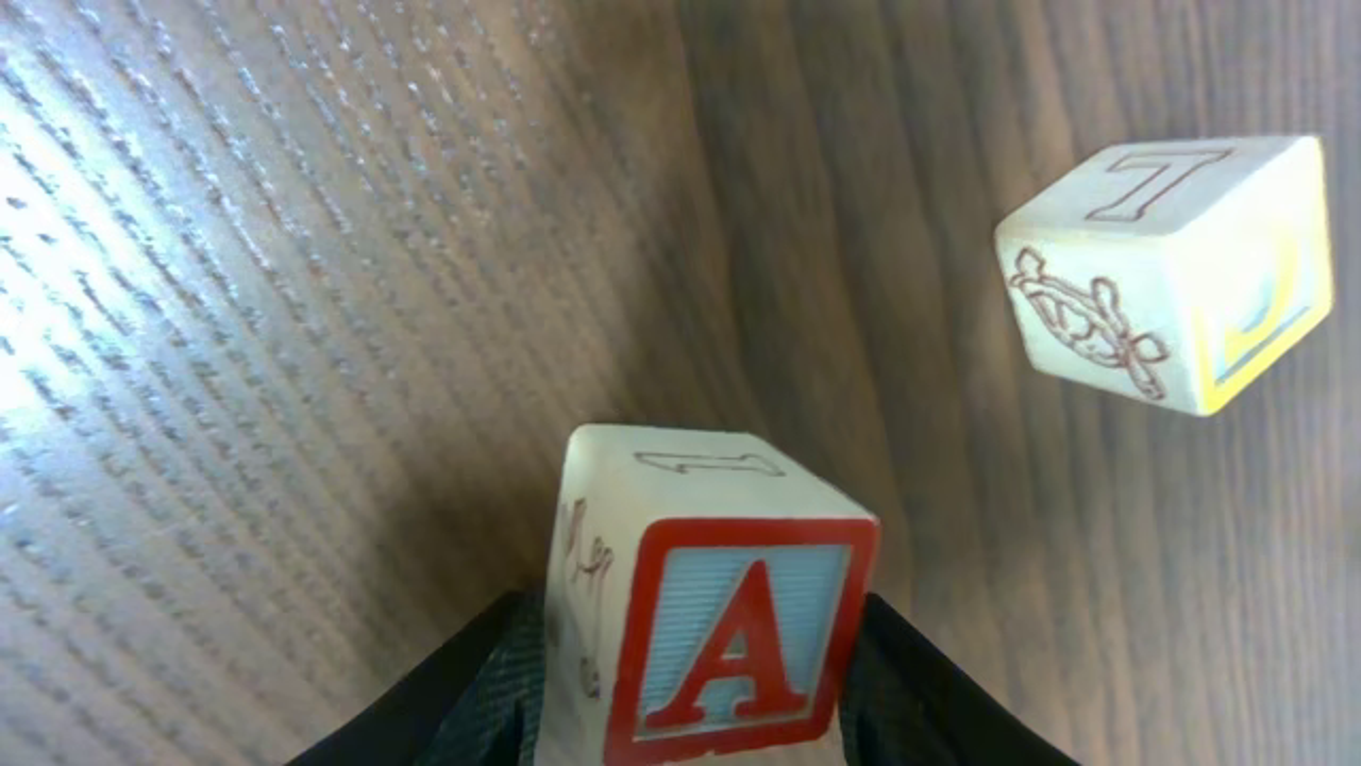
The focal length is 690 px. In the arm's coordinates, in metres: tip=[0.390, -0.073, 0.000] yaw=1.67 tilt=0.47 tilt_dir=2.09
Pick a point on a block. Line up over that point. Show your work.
Block: pixel (1164, 256)
Where the gripper would land: (679, 628)
Gap right in the image ≈ 0.060 m
Gap up in the image ≈ 0.050 m
Image right, in the arm's axes = (cos(yaw), sin(yaw)) = (cos(1.67), sin(1.67)) = (-0.099, 0.995)
Image up, in the arm's axes = (-sin(yaw), cos(yaw)) = (-0.995, -0.099)
Move = gap right · image right + gap up · image up = 0.060 · (-0.099, 0.995) + 0.050 · (-0.995, -0.099) = (-0.056, 0.055) m
New position = tip + move = (0.390, -0.073) + (-0.056, 0.055) = (0.334, -0.018) m
Distance to move = √((-0.056)² + 0.055²) = 0.078 m
Lined up before the move (within 0.02 m)? 0.078 ≥ 0.02, so no
